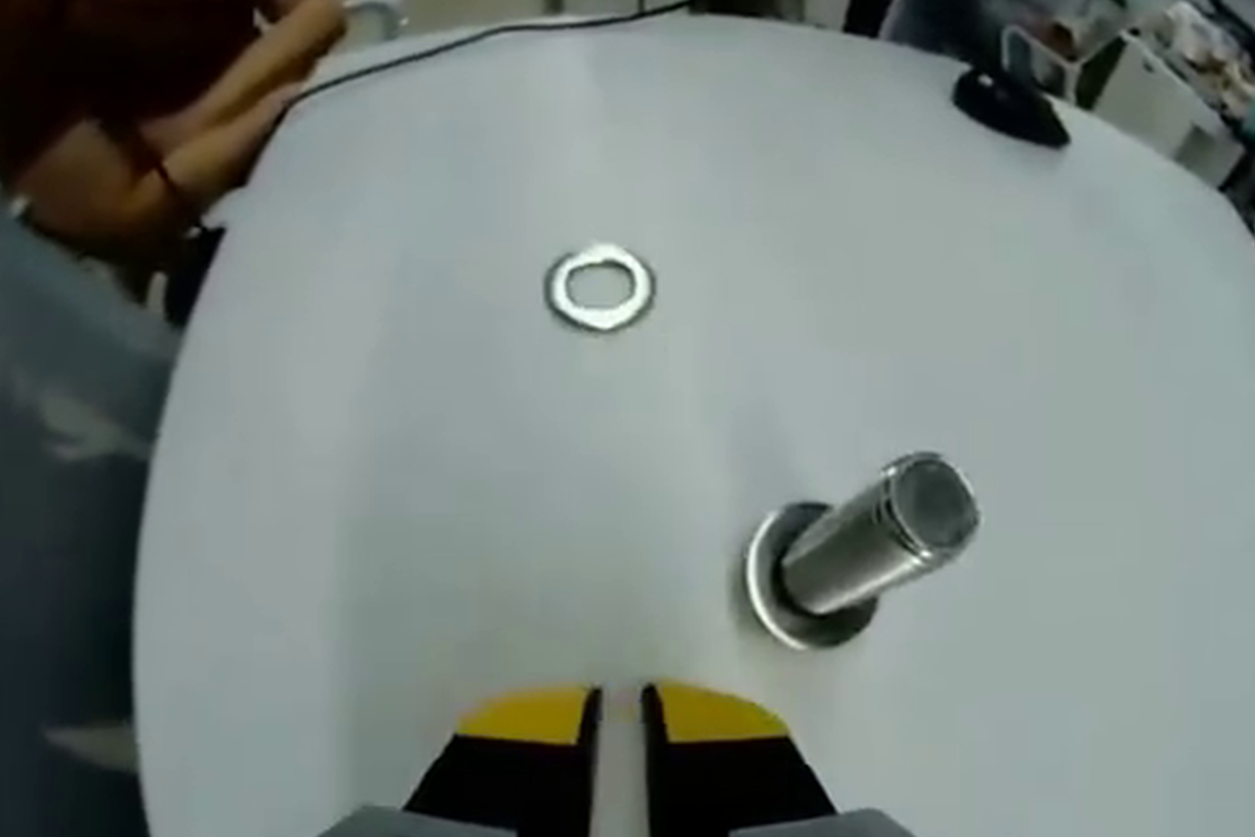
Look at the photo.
- Could you tell me the width of the small washer near (600, 254) in millimeters?
- ~34 millimeters
- Can you tell how far the small washer near (600, 254) is from the camera in millimeters?
- ~180 millimeters
